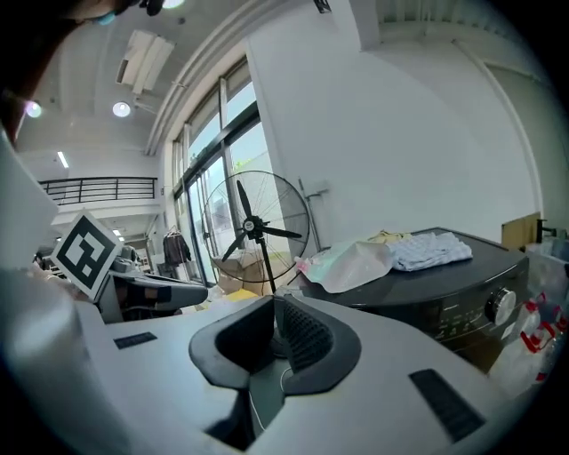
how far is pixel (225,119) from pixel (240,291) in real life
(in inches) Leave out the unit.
96.6
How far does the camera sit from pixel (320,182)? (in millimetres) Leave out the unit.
903
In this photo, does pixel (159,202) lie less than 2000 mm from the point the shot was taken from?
No.
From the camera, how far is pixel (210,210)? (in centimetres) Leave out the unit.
211.2
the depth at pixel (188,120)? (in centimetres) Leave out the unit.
245.5
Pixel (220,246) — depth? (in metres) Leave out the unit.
2.117
